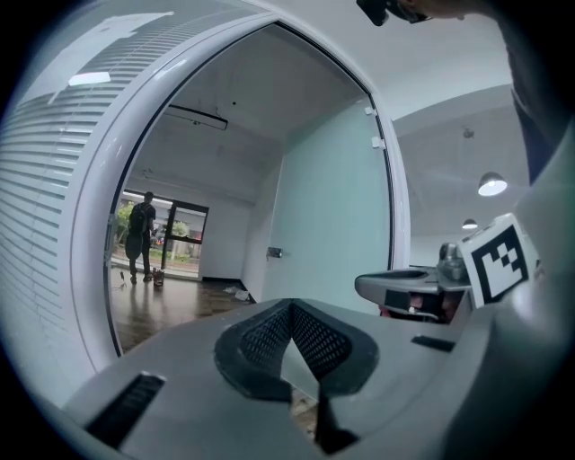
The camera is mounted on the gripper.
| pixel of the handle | 275,253 |
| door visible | Yes. |
